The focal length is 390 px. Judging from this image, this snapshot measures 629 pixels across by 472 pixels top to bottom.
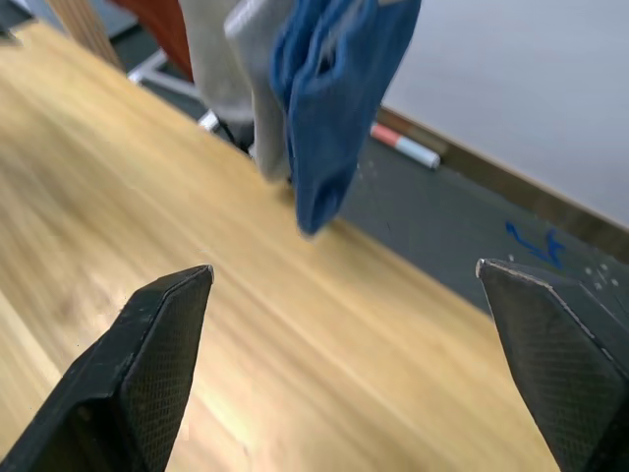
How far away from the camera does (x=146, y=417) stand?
0.211 ft

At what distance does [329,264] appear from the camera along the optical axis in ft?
1.068

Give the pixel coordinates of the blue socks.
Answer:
(334, 88)

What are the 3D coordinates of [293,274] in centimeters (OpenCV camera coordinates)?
(-1.8, 3.3, 32.2)

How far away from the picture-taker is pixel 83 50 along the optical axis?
499mm

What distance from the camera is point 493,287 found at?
9.9 centimetres

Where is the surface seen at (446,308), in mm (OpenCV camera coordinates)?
(102, 57, 299)

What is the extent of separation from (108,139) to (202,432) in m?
0.308

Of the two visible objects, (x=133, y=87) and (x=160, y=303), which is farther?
(x=133, y=87)

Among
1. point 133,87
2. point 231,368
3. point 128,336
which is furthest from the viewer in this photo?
point 133,87

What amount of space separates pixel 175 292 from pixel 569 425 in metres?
0.078

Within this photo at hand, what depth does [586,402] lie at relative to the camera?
0.063m

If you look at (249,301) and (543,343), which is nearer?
(543,343)

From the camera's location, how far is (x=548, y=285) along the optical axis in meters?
0.075

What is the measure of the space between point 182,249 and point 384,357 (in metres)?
0.194

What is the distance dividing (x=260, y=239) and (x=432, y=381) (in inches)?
7.04

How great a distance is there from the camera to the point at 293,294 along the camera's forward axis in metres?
0.314

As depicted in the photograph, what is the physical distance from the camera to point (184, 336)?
0.081 metres
